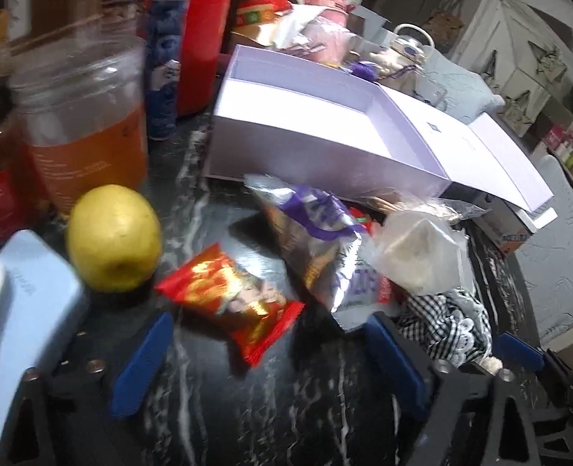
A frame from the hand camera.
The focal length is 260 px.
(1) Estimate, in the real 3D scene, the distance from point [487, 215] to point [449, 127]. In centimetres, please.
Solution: 14.3
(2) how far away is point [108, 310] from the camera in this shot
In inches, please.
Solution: 4.7
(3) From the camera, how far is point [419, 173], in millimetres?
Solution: 207
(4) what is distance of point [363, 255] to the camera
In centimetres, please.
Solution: 13.0
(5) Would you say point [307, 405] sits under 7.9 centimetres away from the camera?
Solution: no
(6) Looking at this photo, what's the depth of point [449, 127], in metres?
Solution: 0.315
